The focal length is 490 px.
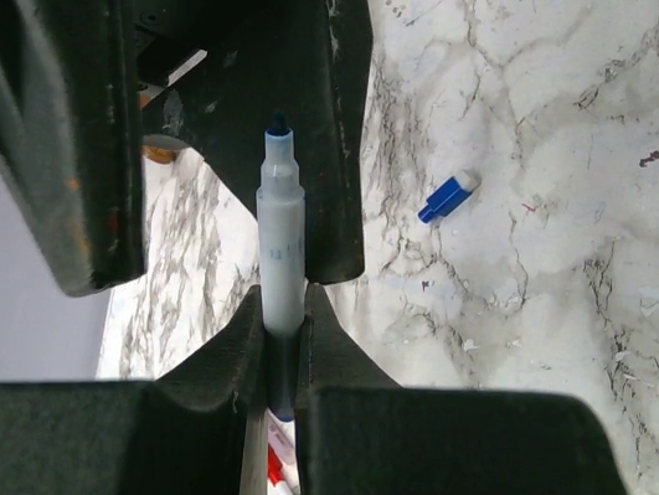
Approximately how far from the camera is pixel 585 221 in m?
0.25

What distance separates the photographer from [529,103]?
11.05 inches

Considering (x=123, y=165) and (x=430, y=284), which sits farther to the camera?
(x=430, y=284)

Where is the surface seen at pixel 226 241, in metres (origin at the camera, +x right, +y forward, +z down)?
(-0.102, 0.477, -0.006)

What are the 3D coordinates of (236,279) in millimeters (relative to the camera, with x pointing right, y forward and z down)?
(-87, 454, 30)

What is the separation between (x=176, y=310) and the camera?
525mm

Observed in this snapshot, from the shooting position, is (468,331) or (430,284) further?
(430,284)

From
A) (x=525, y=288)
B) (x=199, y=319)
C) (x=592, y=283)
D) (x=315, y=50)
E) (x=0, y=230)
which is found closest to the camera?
(x=315, y=50)

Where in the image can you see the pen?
(282, 257)

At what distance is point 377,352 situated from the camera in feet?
1.07

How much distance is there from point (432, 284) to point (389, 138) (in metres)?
0.11

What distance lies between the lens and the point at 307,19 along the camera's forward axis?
0.375 feet

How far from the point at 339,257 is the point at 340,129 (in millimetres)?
28

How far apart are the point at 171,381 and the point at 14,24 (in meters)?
0.06

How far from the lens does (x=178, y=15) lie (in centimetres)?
12.8

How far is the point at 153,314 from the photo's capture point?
562 millimetres

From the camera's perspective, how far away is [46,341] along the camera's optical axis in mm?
618

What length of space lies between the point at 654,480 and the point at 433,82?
252 mm
